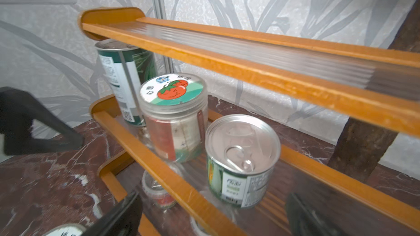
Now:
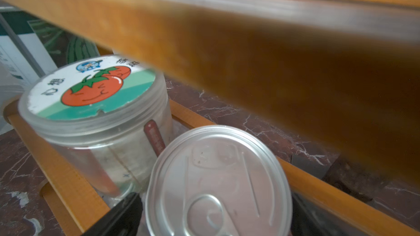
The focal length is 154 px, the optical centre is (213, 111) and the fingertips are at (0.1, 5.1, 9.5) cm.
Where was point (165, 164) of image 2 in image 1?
[211, 131]
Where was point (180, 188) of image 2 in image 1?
[220, 142]
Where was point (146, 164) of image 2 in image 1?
[194, 138]
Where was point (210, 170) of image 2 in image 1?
[236, 136]
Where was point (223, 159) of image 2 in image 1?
[243, 132]
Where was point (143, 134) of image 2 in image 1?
[196, 118]
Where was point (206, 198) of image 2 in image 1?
[235, 148]
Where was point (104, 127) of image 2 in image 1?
[181, 110]
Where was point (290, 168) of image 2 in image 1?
[288, 151]
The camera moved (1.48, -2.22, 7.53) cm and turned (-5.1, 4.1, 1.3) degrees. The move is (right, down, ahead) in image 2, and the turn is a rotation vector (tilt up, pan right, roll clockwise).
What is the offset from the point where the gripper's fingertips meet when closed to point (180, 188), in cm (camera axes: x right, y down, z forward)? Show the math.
Match in image 1: (220, 142)
Lens distortion: small
Corrected for the turn = (220, 142) rotated by (5.1, -4.1, -1.3) degrees = (209, 128)
Shift in y = 128 - 188 = -60 px
Pixels from centre = 128 - 111 = 17 px
Depth = (focal length * move down - pixels from centre * move ahead) / shift = (154 * (-2.22) - 17 * 7.53) / (-60) = (-341.88 - 128.01) / (-60) = -469.89 / (-60) = 7.8 cm
Right of the camera: about -1.7 cm
Down from the camera: about 3.7 cm
Offset = (right, down, depth) - fingertips = (-1.7, 3.7, 7.8) - (0.1, 5.1, 9.5) = (-1.8, -1.4, -1.7) cm
Between the fingers? no
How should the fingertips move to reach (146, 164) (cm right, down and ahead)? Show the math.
Match in image 1: (194, 138)
Lens distortion: small
Corrected for the turn = (194, 138) rotated by (5.1, -4.1, -1.3) degrees = (183, 125)
Shift in y = 125 - 164 = -39 px
Pixels from centre = 125 - 111 = 14 px
Depth = (focal length * move down - pixels from centre * move ahead) / shift = (154 * (-2.22) - 14 * 7.53) / (-39) = (-341.88 - 105.42) / (-39) = -447.3 / (-39) = 11.5 cm
Right of the camera: about -5.0 cm
Down from the camera: about 3.7 cm
Offset = (right, down, depth) - fingertips = (-5.0, 3.7, 11.5) - (0.1, 5.1, 9.5) = (-5.1, -1.4, 2.0) cm
Between the fingers? no
